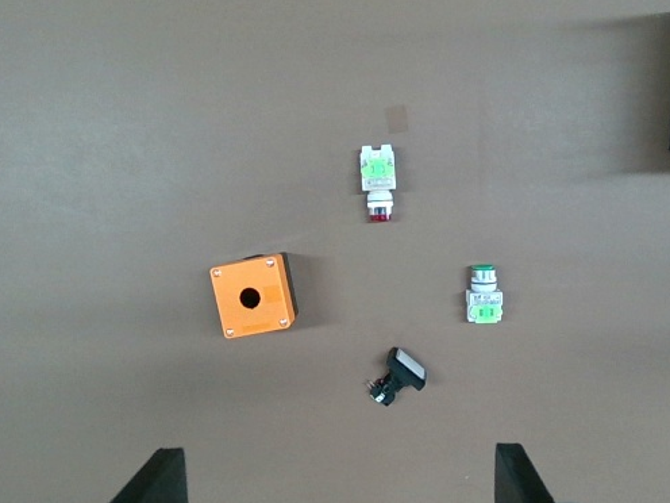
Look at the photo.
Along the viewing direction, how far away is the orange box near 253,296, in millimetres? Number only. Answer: 563
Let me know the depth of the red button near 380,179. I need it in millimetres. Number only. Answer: 569
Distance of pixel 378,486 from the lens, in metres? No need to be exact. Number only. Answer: 0.63
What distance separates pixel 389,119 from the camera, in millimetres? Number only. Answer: 587
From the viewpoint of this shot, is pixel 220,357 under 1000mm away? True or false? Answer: True.
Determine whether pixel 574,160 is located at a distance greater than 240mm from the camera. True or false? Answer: True.
